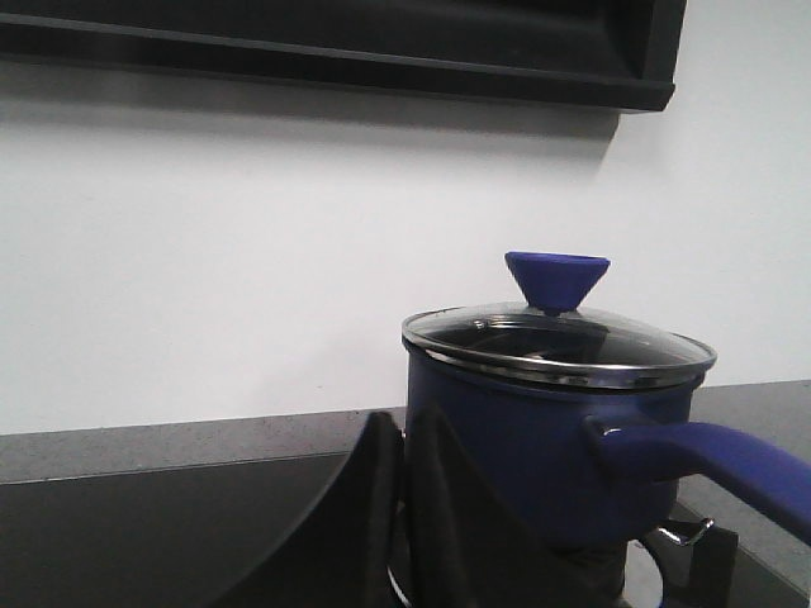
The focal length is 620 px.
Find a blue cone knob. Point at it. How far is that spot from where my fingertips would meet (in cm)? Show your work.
Where the fingertips would meet: at (404, 456), depth ≈ 11.6 cm
Blue cone knob: at (555, 279), depth ≈ 34.4 cm
Forward = object depth − fingertip depth = 34.4 − 11.6 = 22.8 cm
Right of the fingertips ≈ 8.3 cm
Down from the fingertips ≈ -3.3 cm
Total distance = √(forward² + right² + down²) = √(22.8² + 8.3² + (-3.3)²) = 24.5 cm
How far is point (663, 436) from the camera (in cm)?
24.1
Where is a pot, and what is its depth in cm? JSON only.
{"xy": [532, 438], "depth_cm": 29.3}
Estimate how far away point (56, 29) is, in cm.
42.7
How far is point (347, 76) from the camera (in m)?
0.494
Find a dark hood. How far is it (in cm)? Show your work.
Pixel: (380, 52)
Edges: (25, 55), (677, 55)
Span in the image = 677 − 25 = 652 px
Physical span ≈ 52.2 cm
Depth = focal length × physical span ÷ span in the image = 620 × 52.2 ÷ 652 = 49.6 cm
